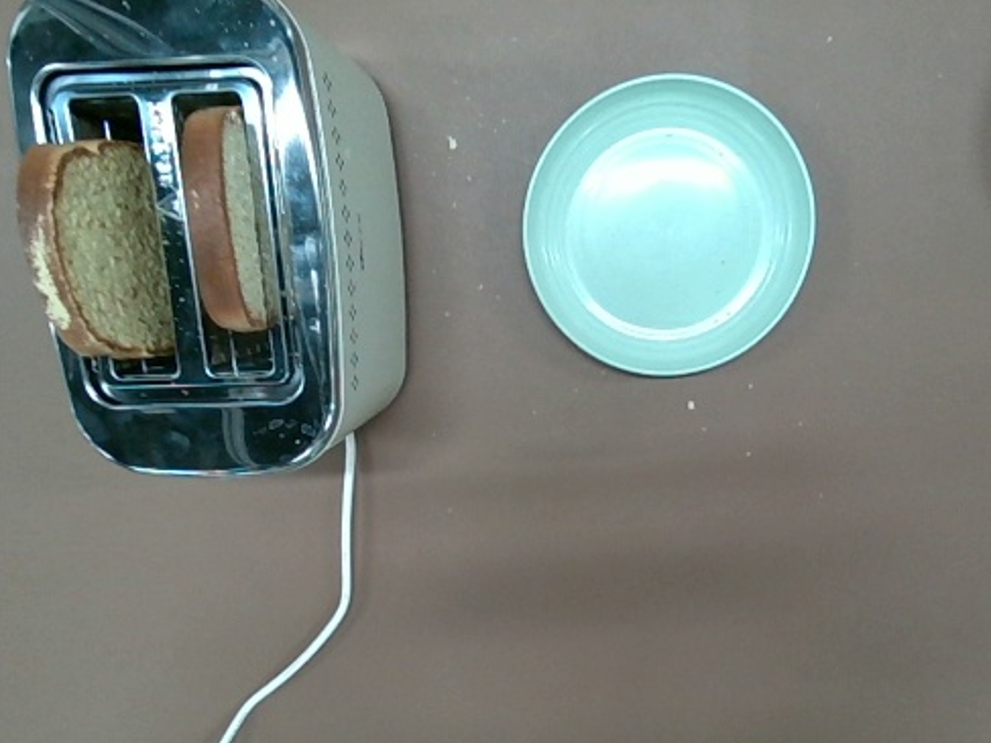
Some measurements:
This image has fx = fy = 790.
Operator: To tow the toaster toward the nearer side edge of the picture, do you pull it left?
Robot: yes
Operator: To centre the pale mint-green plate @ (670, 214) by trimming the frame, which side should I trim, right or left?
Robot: left
